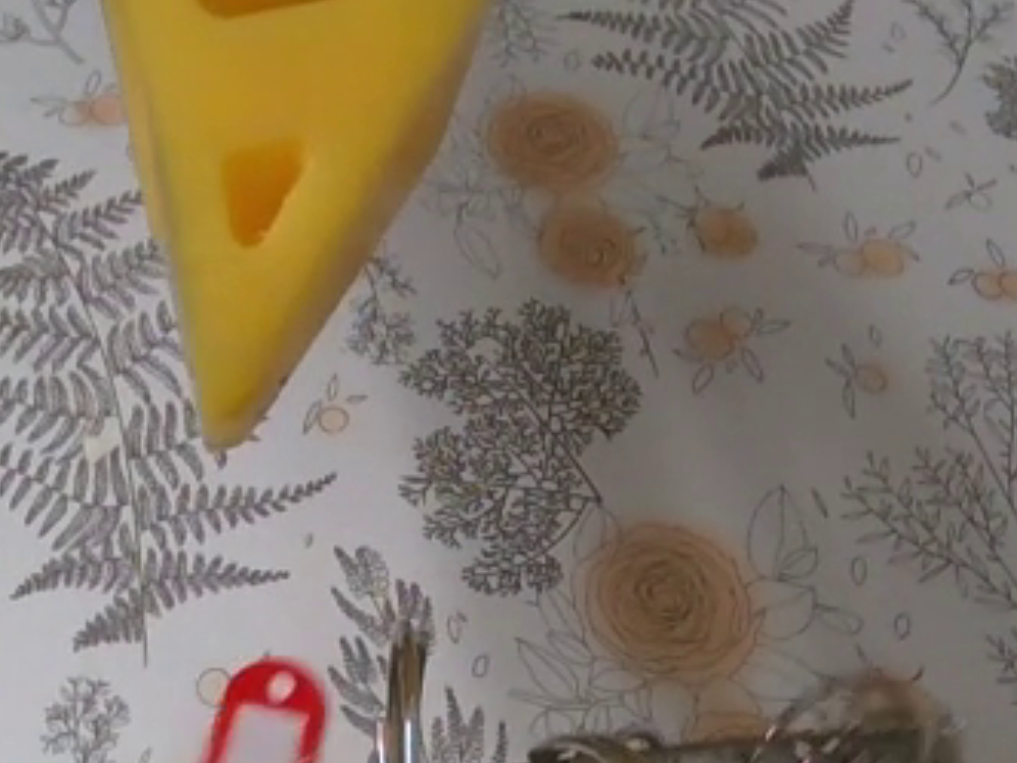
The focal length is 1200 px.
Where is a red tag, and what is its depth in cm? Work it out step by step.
Pixel: (258, 727)
Edge pixels: (216, 717), (323, 746)
Apparent span = sqrt((323 - 216)**2 + (746 - 717)**2) = 111 px
Real span ~ 2.4 cm
Depth = focal length * real span / apparent span = 1200 * 2.4 / 111 = 25.9 cm
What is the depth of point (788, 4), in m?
0.39
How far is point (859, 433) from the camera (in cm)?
30.2
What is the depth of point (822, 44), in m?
0.38
